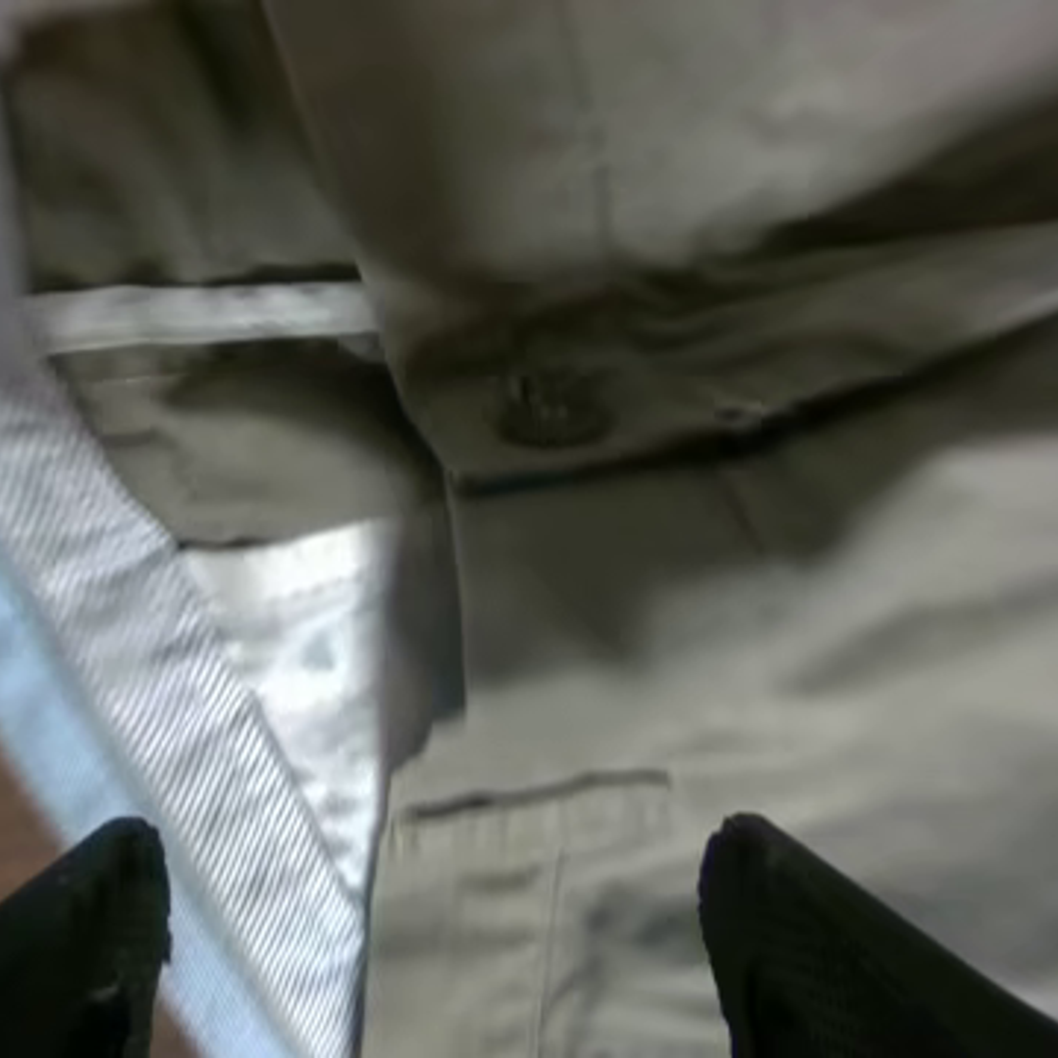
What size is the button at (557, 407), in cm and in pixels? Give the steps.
Actual size: about 1.8 cm
Edges: (501, 407), (606, 407)
Size in pixels = 606 - 501 = 105 px
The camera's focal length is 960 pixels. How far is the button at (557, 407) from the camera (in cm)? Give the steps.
Distance = focal length * actual size / size in pixels = 960 * 1.8 / 105 = 16.5 cm
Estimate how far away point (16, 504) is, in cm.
14.6
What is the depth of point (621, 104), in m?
0.137
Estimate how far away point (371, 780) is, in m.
0.174
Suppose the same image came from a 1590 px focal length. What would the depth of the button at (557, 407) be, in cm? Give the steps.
Distance = focal length * actual size / size in pixels = 1590 * 1.8 / 105 = 27.3 cm
